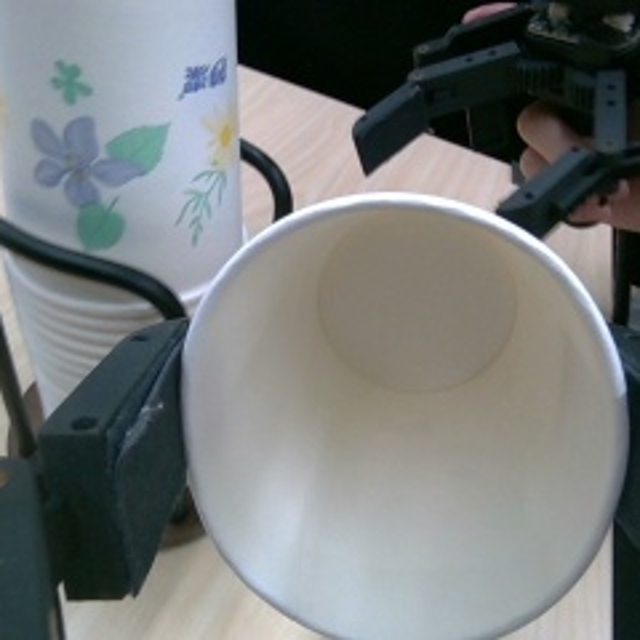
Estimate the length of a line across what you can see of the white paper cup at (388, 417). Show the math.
Real size ≈ 6.3 cm
Endpoints: (185, 417), (625, 417)
Size in pixels = 625 - 185 = 440 px
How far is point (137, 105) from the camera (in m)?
0.126
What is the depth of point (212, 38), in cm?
13.0
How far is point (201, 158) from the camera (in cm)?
14.2
